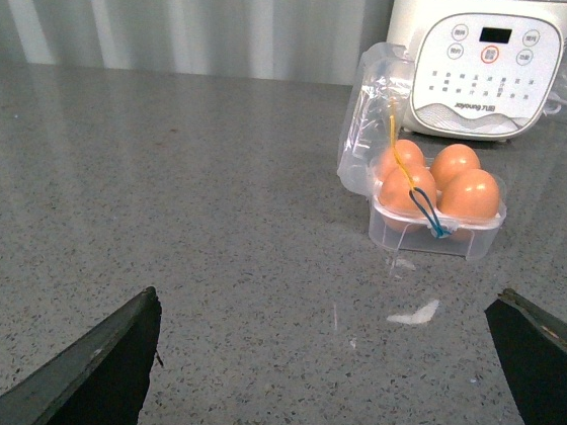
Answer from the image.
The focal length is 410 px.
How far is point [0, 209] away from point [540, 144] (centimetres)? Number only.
63.0
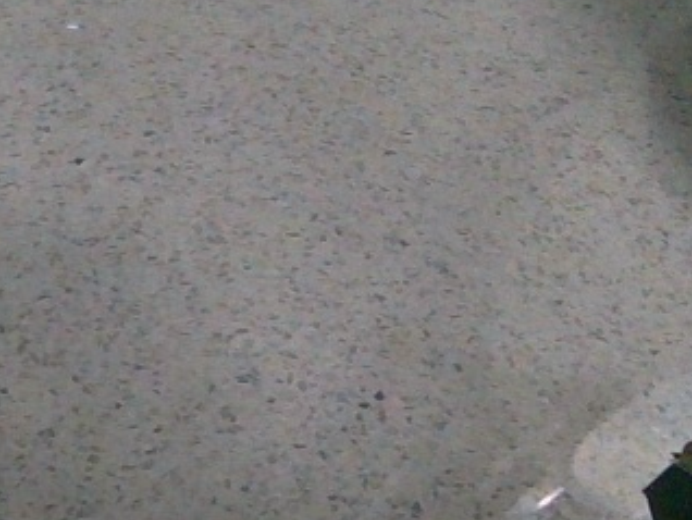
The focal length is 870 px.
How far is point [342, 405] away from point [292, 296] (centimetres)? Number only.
3.6
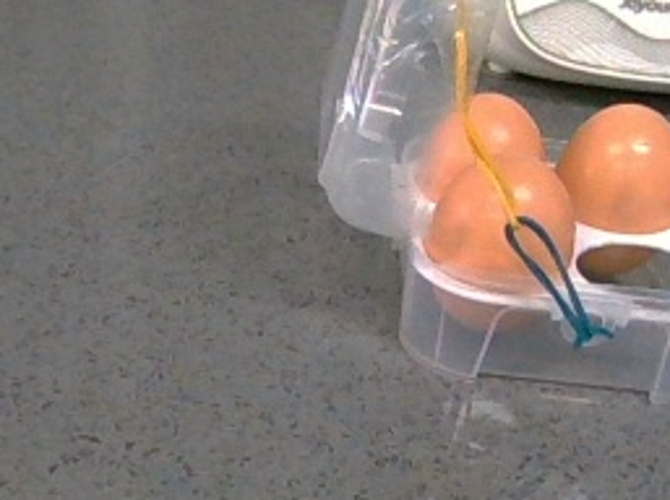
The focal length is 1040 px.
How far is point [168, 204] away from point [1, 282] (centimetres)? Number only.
8.2
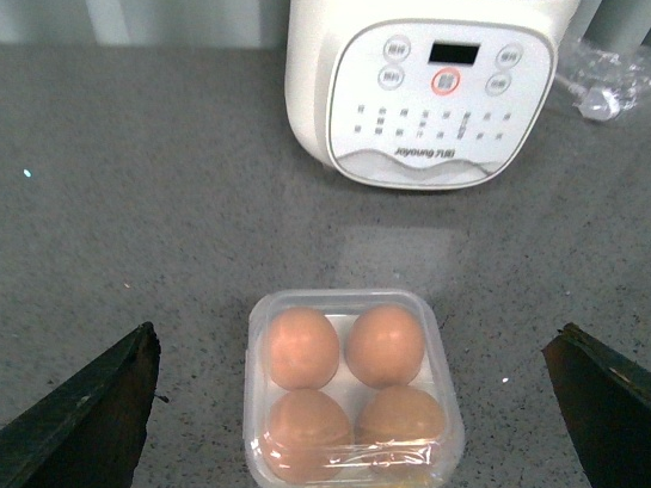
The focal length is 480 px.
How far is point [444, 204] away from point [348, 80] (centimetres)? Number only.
14.8
